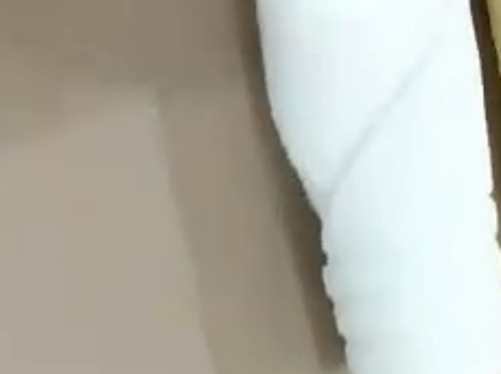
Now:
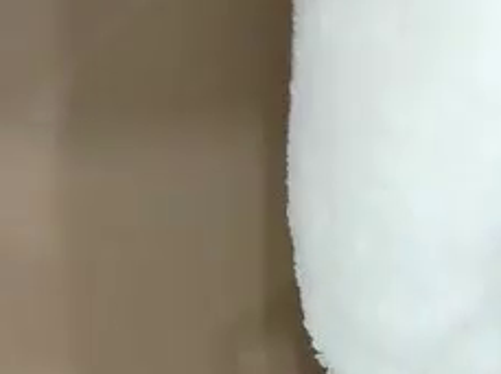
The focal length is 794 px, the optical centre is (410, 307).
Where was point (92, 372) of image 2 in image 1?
[186, 216]
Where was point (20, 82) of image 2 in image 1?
[131, 75]
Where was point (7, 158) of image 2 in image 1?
[131, 113]
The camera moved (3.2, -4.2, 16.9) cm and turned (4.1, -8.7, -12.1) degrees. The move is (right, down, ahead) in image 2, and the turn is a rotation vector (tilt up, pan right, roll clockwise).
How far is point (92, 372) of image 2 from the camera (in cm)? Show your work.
Same point in image 1: (186, 216)
Lens distortion: too large to triangulate
Estimated depth ≈ 16.0 cm
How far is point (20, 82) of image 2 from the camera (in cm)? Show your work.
Same point in image 1: (131, 75)
Lens distortion: too large to triangulate
Estimated depth ≈ 14.0 cm
